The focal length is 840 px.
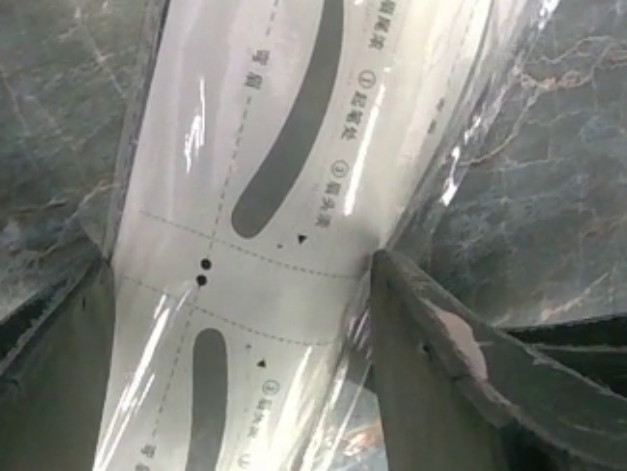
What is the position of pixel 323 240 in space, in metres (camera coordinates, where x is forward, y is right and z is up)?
(0.171, 0.002, -0.001)

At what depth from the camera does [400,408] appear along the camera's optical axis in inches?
4.77

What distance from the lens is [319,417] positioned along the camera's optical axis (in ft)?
0.64

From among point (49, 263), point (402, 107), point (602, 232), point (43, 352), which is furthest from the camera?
point (602, 232)

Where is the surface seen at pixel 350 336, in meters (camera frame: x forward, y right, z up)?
(0.188, 0.008, -0.022)

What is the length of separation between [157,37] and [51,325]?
54 mm

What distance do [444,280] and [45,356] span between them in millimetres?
117

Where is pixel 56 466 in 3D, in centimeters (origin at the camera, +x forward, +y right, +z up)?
(10.9, -3.4, -3.0)

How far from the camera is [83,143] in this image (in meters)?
0.14

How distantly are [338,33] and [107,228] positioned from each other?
5.5 centimetres

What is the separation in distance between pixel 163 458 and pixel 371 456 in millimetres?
58

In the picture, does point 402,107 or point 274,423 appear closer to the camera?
point 402,107

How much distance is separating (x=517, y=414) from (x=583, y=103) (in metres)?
0.13

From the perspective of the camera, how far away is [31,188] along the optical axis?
0.14 meters

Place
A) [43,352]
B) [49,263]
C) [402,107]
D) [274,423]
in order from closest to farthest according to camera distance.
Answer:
1. [43,352]
2. [49,263]
3. [402,107]
4. [274,423]

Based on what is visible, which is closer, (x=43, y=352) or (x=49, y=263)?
(x=43, y=352)

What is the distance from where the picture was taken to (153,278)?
0.516 ft

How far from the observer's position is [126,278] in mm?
155

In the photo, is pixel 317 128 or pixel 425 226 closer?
pixel 317 128

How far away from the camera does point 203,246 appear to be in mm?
159

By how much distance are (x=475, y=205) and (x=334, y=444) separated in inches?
2.57

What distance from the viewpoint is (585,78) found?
0.20 m

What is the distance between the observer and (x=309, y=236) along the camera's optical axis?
0.553 feet
